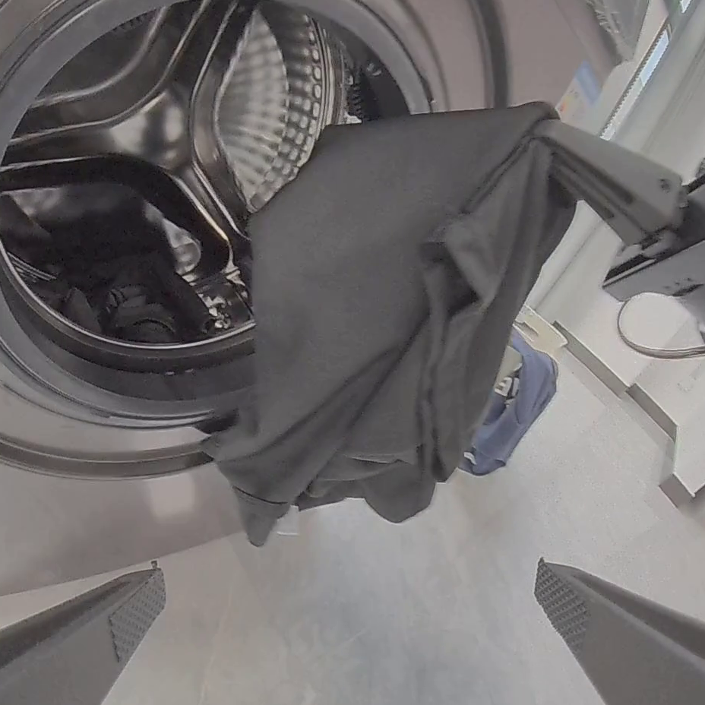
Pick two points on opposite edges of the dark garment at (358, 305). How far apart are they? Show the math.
Actual size ≈ 12.5 cm
Edge pixels: (253, 259), (498, 367)
Size in pixels = √((498 - 253)² + (367 - 259)²) = 268 px
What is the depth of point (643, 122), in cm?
143.7
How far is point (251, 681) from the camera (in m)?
0.422
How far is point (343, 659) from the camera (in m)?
0.493
